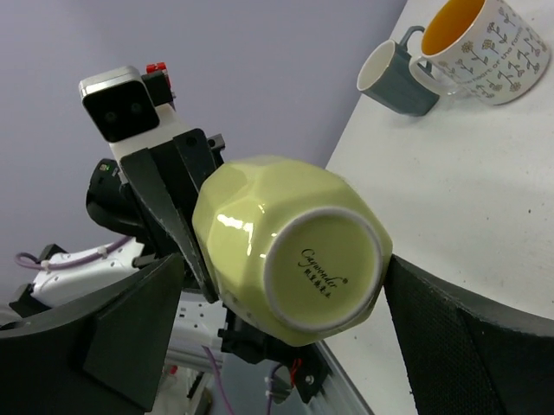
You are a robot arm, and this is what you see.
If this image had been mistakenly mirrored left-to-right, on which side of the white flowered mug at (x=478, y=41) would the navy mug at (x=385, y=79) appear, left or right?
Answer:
right
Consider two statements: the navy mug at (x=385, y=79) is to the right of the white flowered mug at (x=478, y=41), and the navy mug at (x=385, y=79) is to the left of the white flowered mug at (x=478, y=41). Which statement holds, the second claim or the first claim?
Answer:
the second claim
